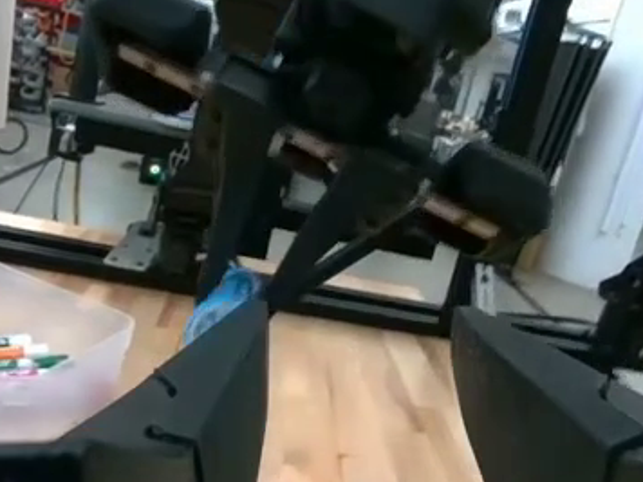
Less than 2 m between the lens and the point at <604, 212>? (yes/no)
no
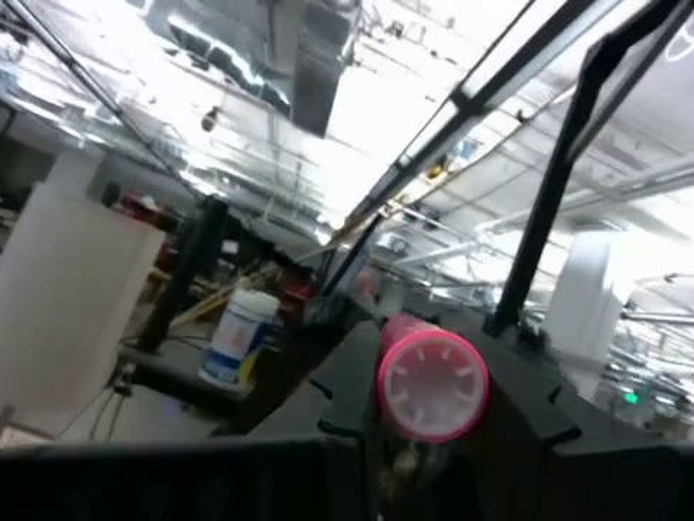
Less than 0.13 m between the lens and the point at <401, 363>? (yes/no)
yes
